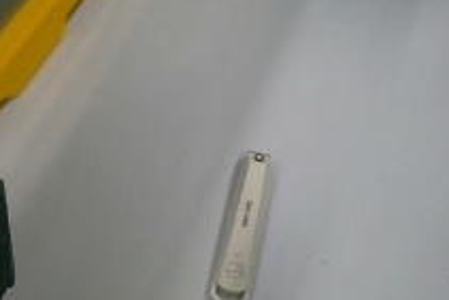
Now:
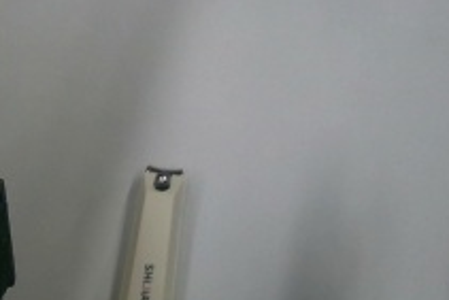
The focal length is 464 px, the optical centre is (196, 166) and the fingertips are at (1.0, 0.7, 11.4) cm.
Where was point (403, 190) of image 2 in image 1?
[416, 187]
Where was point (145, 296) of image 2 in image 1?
[246, 218]
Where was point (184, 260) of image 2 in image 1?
[267, 209]
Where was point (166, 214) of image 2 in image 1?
[261, 174]
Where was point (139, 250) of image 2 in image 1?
[243, 193]
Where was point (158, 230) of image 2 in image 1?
[256, 183]
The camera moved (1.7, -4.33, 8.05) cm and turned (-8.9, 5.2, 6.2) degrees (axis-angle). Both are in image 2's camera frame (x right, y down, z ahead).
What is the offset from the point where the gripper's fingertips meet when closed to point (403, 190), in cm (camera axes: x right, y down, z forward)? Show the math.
Same point in image 1: (416, 187)
Lens distortion: small
Corrected for the turn = (416, 187) rotated by (8.9, -5.2, -6.2) degrees = (365, 94)
Disparity in y = 94 − 190 = -96 px
Pixels from centre = 94 − 166 = -72 px
Depth = (focal length × move down − pixels from centre × move ahead) ÷ disparity = (464 × (-4.33) − (-72) × 8.05) ÷ (-96) = (-2009.12 − (-579.6)) ÷ (-96) = -1429.52 ÷ (-96) = 14.9 cm
Right of the camera = (x − centre x) × depth ÷ focal length = (403 − 196) × 14.9 ÷ 464 = 6.6 cm
Down from the camera = (y − centre y) × depth ÷ focal length = (190 − 166) × 14.9 ÷ 464 = 0.8 cm
From the fingertips = (right, down, depth) − fingertips = (6.6, 0.8, 14.9) − (1.0, 0.7, 11.4) = (5.6, 0.1, 3.5) cm
Between the fingers? no
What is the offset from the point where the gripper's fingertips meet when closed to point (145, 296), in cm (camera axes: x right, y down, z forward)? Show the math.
Same point in image 1: (246, 218)
Lens distortion: small
Corrected for the turn = (246, 218) rotated by (8.9, -5.2, -6.2) degrees = (205, 142)
Disparity in y = 142 − 296 = -154 px
Pixels from centre = 142 − 166 = -24 px
Depth = (focal length × move down − pixels from centre × move ahead) ÷ disparity = (464 × (-4.33) − (-24) × 8.05) ÷ (-154) = (-2009.12 − (-193.2)) ÷ (-154) = -1815.92 ÷ (-154) = 11.8 cm
Right of the camera = (x − centre x) × depth ÷ focal length = (145 − 196) × 11.8 ÷ 464 = -1.3 cm
Down from the camera = (y − centre y) × depth ÷ focal length = (296 − 166) × 11.8 ÷ 464 = 3.3 cm
From the fingertips = (right, down, depth) − fingertips = (-1.3, 3.3, 11.8) − (1.0, 0.7, 11.4) = (-2.3, 2.6, 0.4) cm
Between the fingers? no
